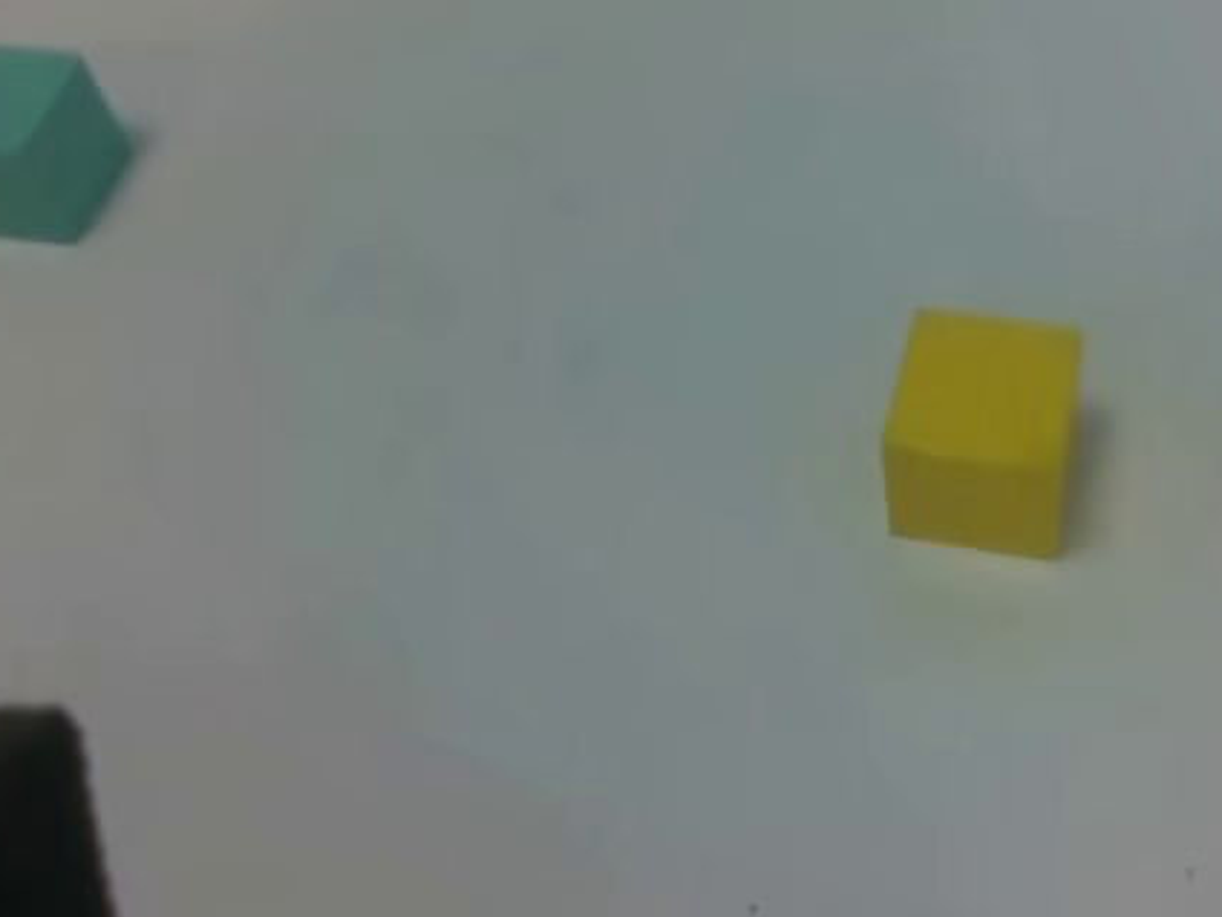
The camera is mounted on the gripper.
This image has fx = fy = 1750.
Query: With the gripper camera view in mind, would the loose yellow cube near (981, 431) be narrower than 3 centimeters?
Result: nope
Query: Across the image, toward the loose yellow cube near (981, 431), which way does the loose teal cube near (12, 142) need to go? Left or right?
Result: right
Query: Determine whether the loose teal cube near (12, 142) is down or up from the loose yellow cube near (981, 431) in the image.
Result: up
